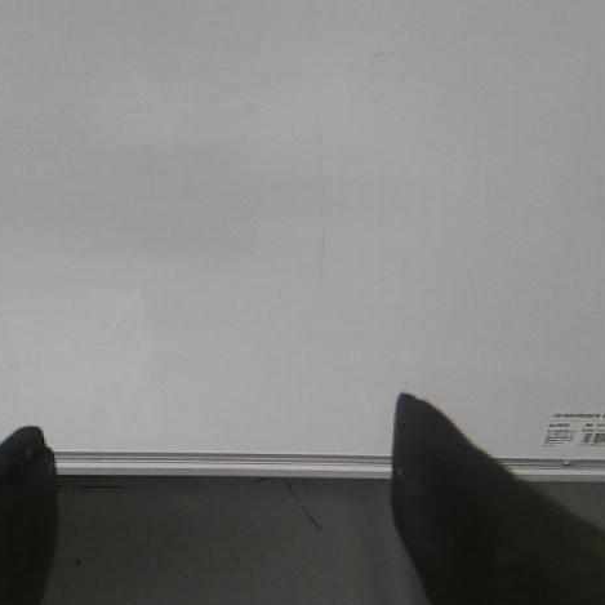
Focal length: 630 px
How big is the sideways gap from the hand to the small barcode sticker at (587,431), and which way? Roughly is fine.
Right 23 cm

how far till the fingertips are even with the small barcode sticker at (587,431)
Roughly is fine.
25 cm

